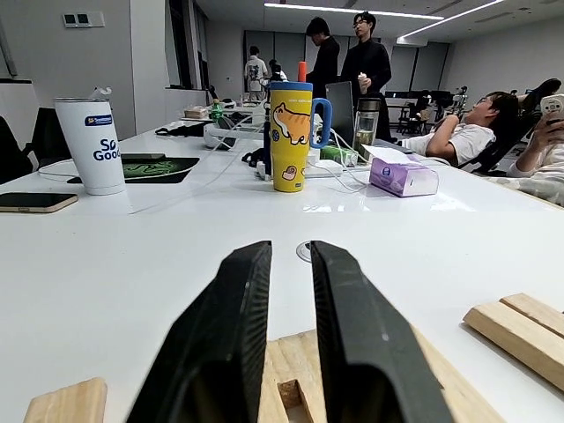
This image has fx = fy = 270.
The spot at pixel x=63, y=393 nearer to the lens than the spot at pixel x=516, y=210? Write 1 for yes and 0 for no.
1

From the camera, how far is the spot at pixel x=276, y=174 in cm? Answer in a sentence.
I'd estimate 57.1 cm.

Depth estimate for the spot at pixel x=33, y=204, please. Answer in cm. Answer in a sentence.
It's roughly 44.3 cm from the lens.

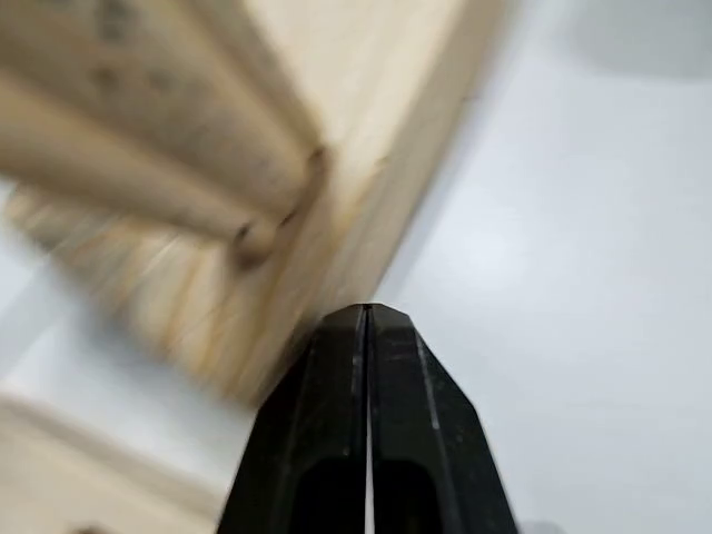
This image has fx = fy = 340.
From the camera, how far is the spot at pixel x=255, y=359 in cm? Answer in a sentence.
I'd estimate 8.0 cm.

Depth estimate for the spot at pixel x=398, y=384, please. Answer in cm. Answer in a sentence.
It's roughly 6.3 cm from the lens.

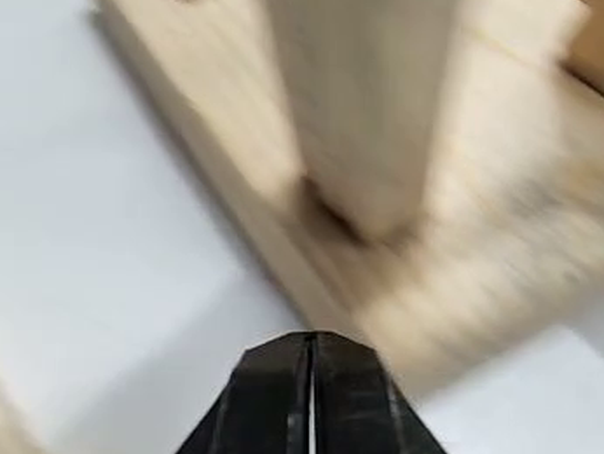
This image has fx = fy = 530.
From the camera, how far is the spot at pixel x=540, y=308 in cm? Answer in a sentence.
I'd estimate 11.6 cm.

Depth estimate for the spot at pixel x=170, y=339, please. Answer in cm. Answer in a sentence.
It's roughly 13.5 cm from the lens.

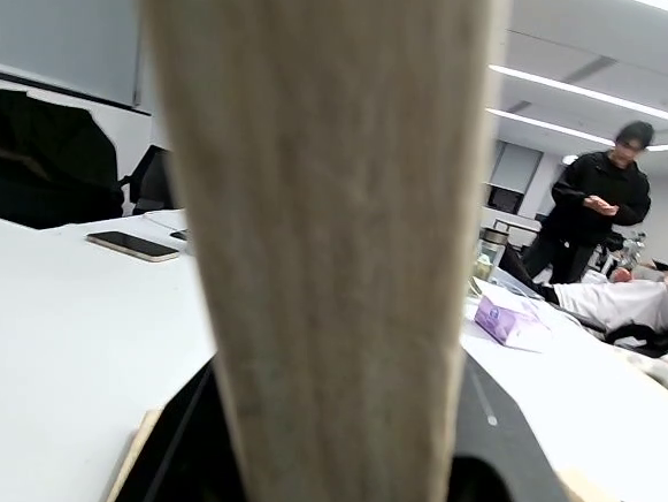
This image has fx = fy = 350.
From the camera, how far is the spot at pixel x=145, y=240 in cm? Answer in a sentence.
I'd estimate 63.5 cm.

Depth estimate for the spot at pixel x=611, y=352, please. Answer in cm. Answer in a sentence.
It's roughly 67.7 cm from the lens.

